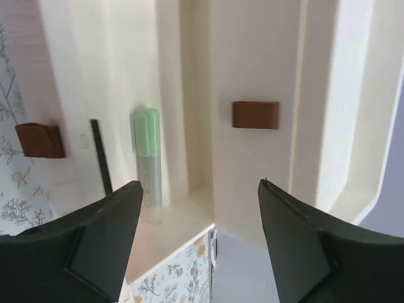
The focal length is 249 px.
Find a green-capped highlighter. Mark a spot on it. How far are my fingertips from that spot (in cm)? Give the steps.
Where the fingertips would meet: at (199, 186), depth ≈ 14.9 cm
Green-capped highlighter: at (146, 164), depth ≈ 25.1 cm
Forward = object depth - fingertip depth = 25.1 - 14.9 = 10.2 cm
Right of the fingertips ≈ -5.5 cm
Down from the fingertips ≈ -0.9 cm
Total distance = √(forward² + right² + down²) = √(10.2² + (-5.5)² + (-0.9)²) = 11.6 cm
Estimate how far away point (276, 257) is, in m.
0.115
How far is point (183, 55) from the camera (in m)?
0.271
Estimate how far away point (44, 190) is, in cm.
26.8
